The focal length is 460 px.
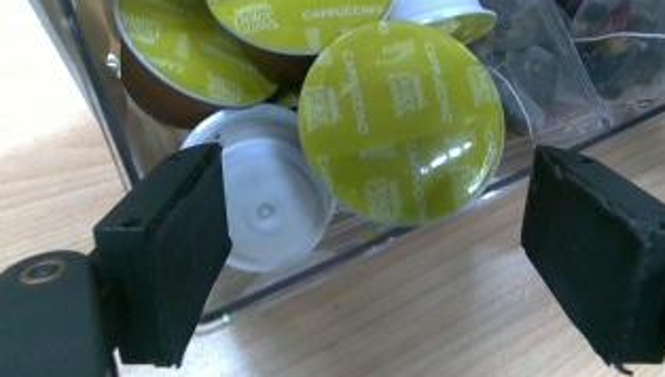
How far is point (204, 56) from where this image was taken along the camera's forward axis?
0.133 meters

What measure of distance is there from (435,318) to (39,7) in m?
0.159

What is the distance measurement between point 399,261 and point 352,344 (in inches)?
1.55

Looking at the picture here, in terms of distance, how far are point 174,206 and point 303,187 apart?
50 millimetres

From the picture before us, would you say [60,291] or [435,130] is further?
[435,130]

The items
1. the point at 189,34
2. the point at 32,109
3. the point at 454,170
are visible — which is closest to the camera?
the point at 454,170

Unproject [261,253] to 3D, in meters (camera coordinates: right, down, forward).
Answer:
(-0.019, 0.017, 0.122)

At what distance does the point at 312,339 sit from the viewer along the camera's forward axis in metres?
0.174

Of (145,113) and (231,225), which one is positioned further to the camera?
(145,113)

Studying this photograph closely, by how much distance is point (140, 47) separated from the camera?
12.3 cm

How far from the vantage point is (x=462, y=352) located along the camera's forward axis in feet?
0.565

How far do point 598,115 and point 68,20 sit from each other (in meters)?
0.149

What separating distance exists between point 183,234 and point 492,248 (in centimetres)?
15.2

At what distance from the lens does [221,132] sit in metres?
0.130

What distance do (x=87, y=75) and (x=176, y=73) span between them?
0.027m

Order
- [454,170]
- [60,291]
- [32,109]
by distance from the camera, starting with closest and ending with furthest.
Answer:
[60,291]
[454,170]
[32,109]

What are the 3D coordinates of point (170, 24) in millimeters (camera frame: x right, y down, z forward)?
(-46, -47, 132)

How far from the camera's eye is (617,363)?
7.5cm

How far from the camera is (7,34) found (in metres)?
0.267

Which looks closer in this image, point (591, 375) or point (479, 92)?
point (479, 92)

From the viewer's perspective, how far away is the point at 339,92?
4.37 inches

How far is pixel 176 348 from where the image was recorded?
0.076m

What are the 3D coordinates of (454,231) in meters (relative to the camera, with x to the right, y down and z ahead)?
(0.054, 0.019, 0.200)
